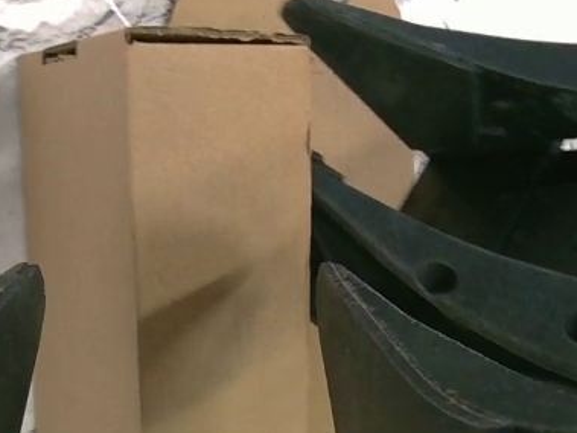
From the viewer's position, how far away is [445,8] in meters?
0.337

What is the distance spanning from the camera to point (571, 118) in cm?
18.5

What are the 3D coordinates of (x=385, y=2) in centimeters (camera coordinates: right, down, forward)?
(4.4, -9.9, 30.9)

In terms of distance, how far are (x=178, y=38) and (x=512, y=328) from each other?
0.097 meters

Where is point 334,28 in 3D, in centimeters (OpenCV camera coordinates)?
(1.3, -5.7, 20.1)

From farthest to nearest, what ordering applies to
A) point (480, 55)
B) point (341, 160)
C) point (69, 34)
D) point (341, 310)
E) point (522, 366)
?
point (341, 160), point (69, 34), point (480, 55), point (522, 366), point (341, 310)

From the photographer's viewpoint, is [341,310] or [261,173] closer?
[341,310]

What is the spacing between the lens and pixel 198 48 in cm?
14.8

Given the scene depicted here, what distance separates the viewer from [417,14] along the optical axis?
0.325 metres

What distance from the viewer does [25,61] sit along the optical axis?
203 millimetres

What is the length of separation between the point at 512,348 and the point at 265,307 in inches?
2.26

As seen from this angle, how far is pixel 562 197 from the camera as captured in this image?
191mm

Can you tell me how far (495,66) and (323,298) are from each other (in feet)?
0.288

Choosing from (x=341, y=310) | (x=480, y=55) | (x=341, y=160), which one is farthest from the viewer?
(x=341, y=160)

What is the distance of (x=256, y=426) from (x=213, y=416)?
0.014 meters

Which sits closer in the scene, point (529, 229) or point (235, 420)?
point (235, 420)

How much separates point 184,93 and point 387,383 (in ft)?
0.267

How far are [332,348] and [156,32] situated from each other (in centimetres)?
7.7

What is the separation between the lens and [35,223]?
0.206 metres

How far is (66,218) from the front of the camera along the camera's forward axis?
0.592 ft

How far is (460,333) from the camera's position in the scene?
0.520ft

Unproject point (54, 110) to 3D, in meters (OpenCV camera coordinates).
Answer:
(-0.068, -0.030, 0.183)
